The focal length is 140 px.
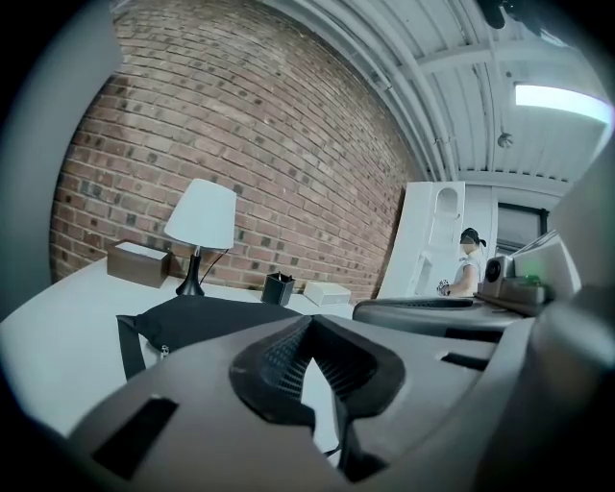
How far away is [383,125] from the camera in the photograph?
3.295 ft

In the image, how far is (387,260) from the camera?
4.536 feet

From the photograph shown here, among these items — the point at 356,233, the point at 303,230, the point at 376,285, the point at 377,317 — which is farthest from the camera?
the point at 376,285

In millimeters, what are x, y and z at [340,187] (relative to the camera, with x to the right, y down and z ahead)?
(195, -350, 844)

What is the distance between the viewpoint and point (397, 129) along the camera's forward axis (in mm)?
1149

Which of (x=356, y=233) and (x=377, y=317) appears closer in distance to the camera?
(x=377, y=317)

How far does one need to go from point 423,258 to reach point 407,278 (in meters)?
0.25

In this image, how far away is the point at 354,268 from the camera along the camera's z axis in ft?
3.50

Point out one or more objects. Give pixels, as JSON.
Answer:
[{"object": "backpack", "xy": [201, 317]}]

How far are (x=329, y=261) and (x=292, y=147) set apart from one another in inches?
26.68

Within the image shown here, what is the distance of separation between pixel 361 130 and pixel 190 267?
1281 mm

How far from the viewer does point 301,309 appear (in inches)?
23.97

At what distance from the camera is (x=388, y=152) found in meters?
1.09

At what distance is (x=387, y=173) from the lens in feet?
3.67

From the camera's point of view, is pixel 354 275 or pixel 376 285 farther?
pixel 376 285

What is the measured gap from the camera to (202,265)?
51.1 cm

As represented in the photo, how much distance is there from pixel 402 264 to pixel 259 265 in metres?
1.17

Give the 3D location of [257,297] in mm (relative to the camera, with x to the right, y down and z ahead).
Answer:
(-221, 226, 582)
